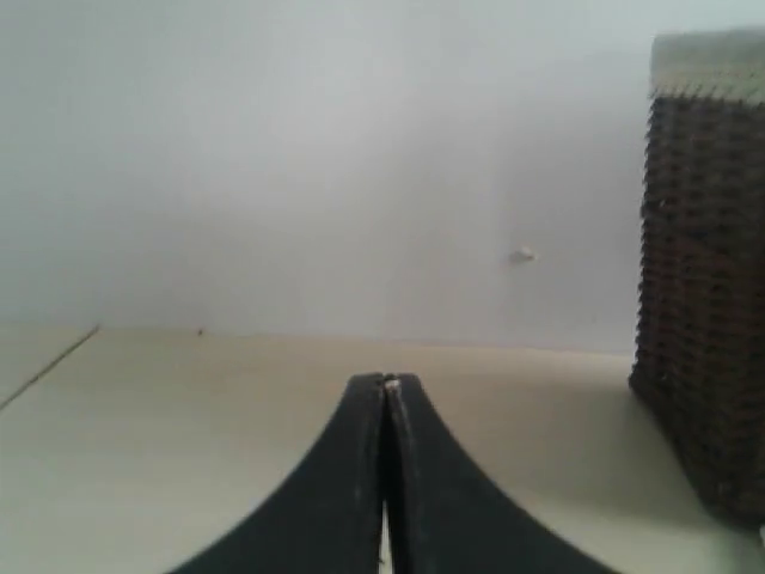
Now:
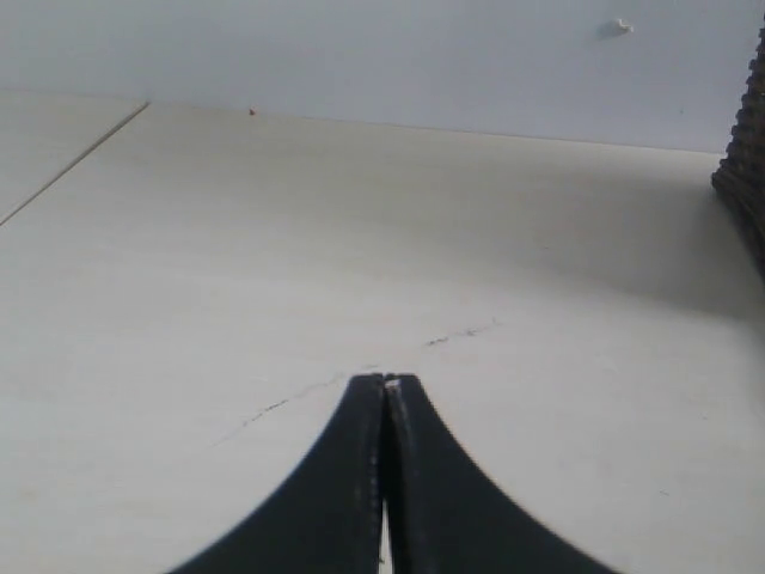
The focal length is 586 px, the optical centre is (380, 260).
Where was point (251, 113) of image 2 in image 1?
[200, 332]
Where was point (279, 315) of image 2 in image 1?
hidden
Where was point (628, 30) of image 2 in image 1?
[533, 258]
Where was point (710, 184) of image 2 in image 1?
[628, 387]
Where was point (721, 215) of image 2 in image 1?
[641, 419]
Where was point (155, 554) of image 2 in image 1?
out of view
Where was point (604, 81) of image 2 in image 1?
[522, 296]
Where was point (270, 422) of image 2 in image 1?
out of view
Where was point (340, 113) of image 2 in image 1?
[285, 329]
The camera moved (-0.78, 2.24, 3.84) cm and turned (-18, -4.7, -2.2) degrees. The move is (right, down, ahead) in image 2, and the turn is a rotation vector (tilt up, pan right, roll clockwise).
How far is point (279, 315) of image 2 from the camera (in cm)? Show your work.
In image 1: hidden, so can't triangulate
Depth ≈ 38.9 cm
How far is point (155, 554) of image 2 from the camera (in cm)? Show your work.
In image 1: out of view, so can't triangulate
Depth ≈ 25.7 cm
